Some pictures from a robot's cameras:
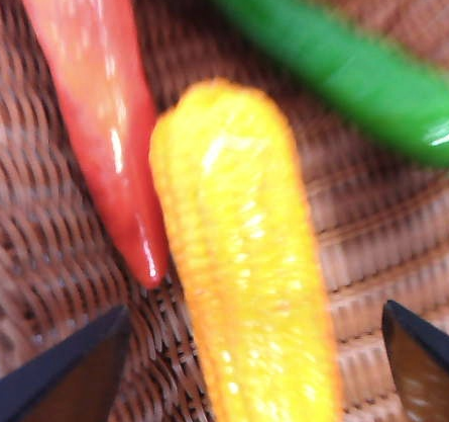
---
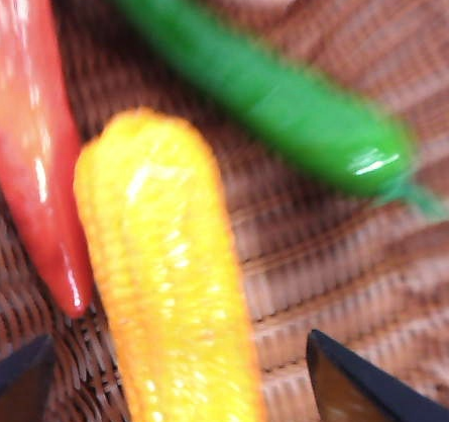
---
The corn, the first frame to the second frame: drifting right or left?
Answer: left
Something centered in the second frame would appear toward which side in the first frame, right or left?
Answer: right
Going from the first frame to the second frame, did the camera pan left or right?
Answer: right
